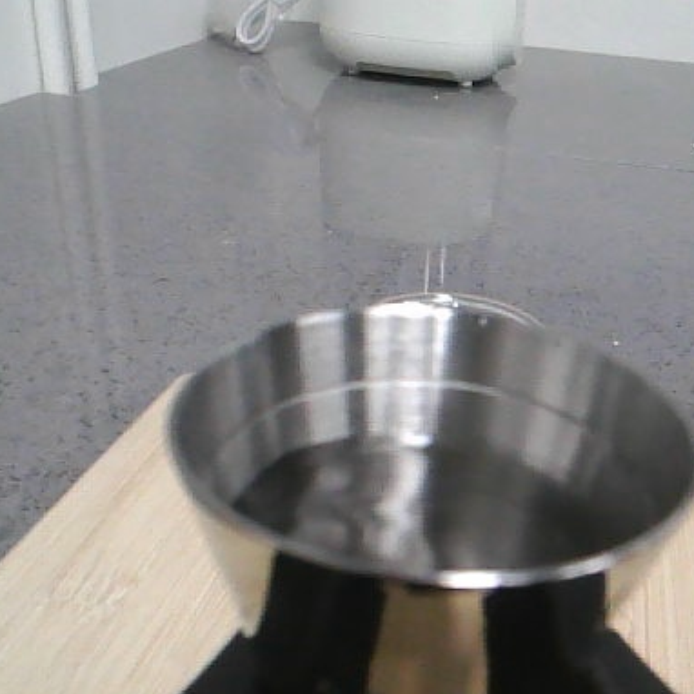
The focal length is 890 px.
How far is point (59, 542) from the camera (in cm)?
22.8
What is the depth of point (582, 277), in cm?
47.9
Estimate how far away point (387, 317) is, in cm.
10.9
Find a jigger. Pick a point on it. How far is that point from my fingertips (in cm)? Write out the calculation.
Where the fingertips would meet: pixel (426, 652), depth ~ 11.6 cm
Jigger: pixel (435, 489), depth ~ 12.1 cm
Ahead = object depth - fingertip depth = 12.1 - 11.6 = 0.5 cm
Right of the fingertips ~ 0.1 cm
Down from the fingertips ~ -2.1 cm
Distance = sqrt(ahead**2 + right**2 + down**2) = sqrt(0.5**2 + 0.1**2 + (-2.1)**2) = 2.2 cm
